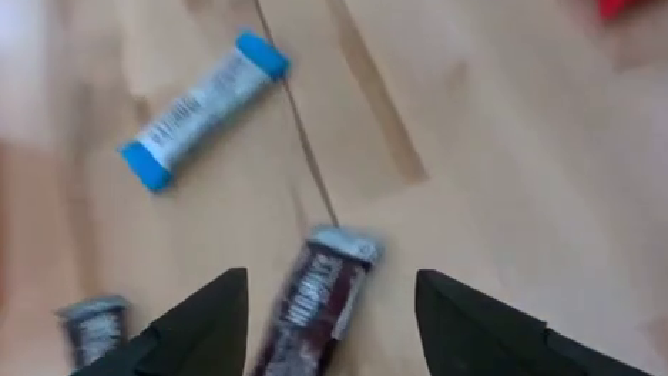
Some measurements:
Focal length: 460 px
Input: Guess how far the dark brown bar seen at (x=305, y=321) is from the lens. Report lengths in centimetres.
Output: 18.0 centimetres
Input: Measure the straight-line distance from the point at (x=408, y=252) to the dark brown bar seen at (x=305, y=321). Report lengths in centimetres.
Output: 5.1 centimetres
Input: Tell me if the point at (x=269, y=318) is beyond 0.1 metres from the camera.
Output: Yes
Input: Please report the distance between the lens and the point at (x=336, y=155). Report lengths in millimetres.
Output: 218 millimetres
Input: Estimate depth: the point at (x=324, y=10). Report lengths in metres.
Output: 0.255 metres
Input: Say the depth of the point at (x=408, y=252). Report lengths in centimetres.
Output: 19.4 centimetres
